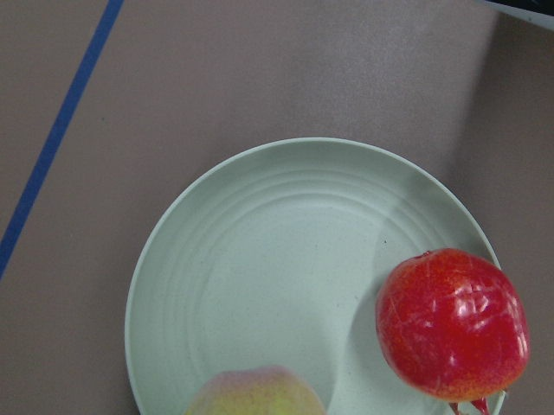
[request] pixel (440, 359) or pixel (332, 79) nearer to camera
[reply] pixel (440, 359)
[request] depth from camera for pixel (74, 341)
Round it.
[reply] 26 cm
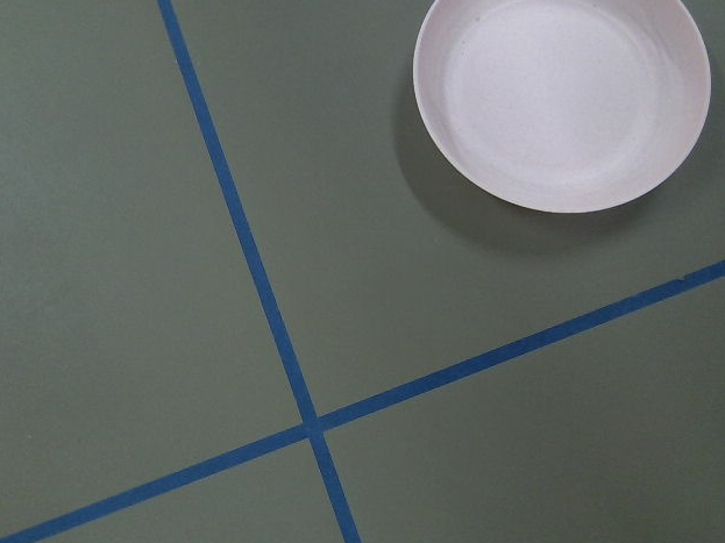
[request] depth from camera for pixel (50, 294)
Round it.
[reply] 38 cm
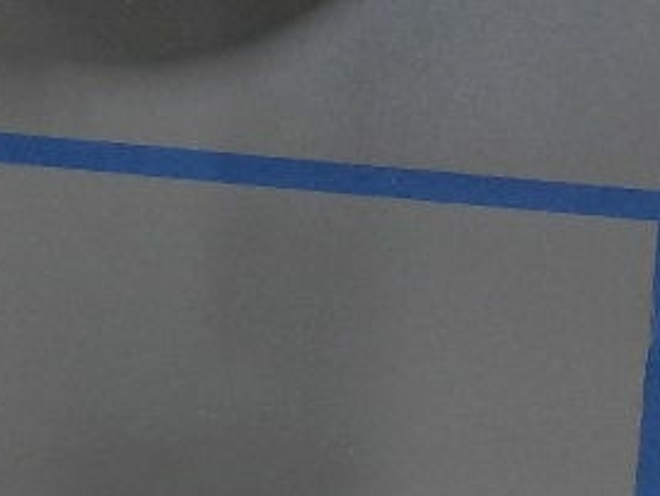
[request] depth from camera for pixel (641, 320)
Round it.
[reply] 36 cm
